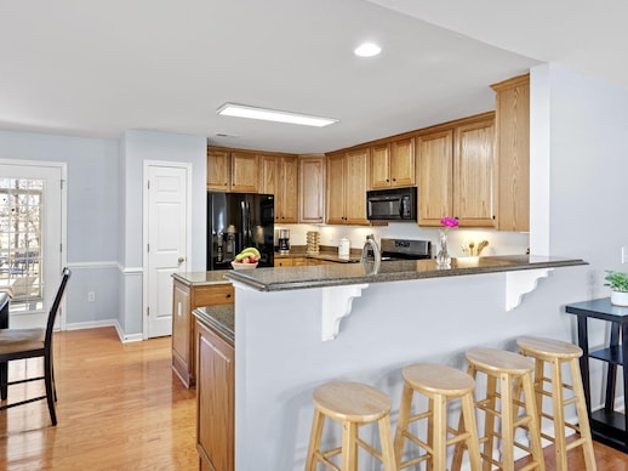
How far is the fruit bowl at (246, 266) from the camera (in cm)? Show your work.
Opposite edges: (231, 265), (257, 266)
Physical span ≈ 21.8 cm
Span in the image = √((257 - 231)² + (266 - 265)²) = 26 px
Focal length ≈ 390 px
Distance = focal length · physical span / span in the image = 390 · 21.8 / 26 = 327.0 cm
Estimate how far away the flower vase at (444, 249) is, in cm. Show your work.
Opposite edges: (443, 230), (443, 269)
Physical span ≈ 21.1 cm
Span in the image = 269 - 230 = 39 px
Distance = focal length · physical span / span in the image = 390 · 21.1 / 39 = 211.0 cm
